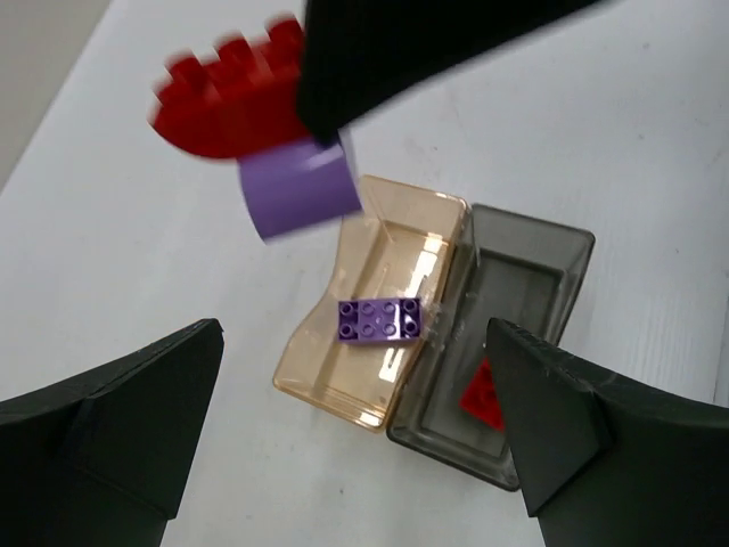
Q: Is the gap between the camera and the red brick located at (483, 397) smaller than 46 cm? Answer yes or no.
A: Yes
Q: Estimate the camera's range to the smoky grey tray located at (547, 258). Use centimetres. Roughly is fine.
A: 32 cm
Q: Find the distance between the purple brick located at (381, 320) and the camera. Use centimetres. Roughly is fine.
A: 33 cm
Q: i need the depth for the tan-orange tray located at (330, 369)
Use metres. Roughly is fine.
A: 0.35 m
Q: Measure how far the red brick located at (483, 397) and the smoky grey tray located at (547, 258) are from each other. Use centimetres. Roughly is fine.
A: 11 cm
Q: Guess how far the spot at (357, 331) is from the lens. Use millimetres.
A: 332 mm
